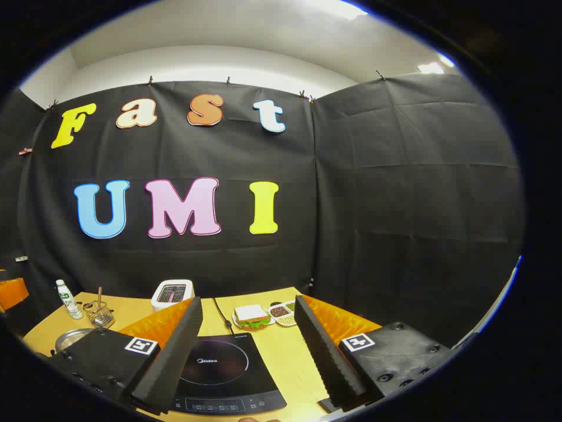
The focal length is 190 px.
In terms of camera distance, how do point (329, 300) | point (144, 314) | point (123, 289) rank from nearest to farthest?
point (144, 314) → point (123, 289) → point (329, 300)

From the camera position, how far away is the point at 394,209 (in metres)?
0.782

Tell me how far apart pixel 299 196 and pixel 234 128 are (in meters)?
0.598

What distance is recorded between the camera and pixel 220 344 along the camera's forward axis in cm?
37.0

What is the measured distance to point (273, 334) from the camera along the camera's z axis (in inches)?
19.12

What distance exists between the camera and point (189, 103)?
851mm

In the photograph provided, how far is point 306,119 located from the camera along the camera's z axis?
1.235 m

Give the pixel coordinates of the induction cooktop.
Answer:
[222, 366]

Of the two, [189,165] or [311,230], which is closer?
[189,165]

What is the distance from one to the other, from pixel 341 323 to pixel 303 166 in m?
1.164

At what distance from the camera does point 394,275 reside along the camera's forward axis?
0.737 m

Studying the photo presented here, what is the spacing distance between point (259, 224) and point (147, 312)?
0.762 m

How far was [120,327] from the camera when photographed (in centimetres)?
36.3

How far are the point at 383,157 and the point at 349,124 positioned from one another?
0.338 meters

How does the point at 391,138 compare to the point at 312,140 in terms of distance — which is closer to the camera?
the point at 391,138

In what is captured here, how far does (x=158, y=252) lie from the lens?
0.754 m

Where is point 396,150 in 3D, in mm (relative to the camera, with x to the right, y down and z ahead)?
(595, -337, 764)

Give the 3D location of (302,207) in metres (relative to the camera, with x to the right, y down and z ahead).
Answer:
(0.132, -0.026, 1.154)
